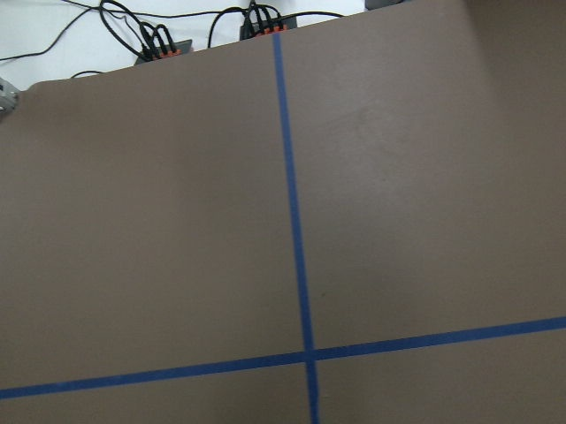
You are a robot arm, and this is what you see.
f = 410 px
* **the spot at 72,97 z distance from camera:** 53.4 centimetres
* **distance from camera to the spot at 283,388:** 39.6 centimetres
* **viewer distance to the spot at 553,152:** 42.9 centimetres
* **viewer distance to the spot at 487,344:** 38.4 centimetres
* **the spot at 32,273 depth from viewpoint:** 46.7 centimetres
